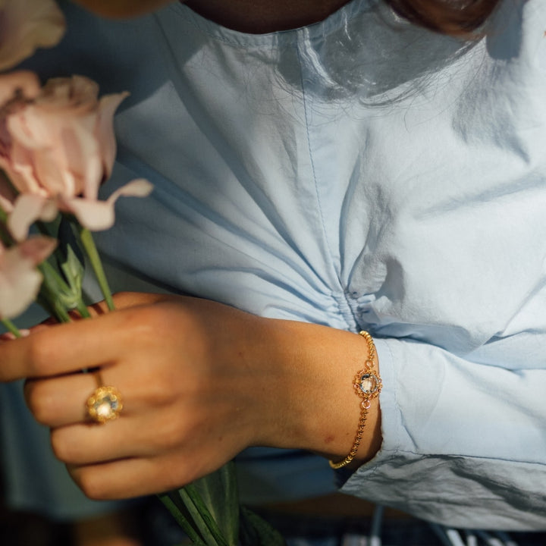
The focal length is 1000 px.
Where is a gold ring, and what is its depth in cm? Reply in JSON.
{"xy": [104, 404], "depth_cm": 38.3}
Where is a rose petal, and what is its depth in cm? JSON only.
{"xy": [108, 131], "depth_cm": 36.4}
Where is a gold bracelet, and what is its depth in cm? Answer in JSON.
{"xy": [367, 394], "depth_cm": 48.0}
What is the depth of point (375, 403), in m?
0.484
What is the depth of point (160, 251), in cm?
50.8
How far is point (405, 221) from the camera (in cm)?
47.4
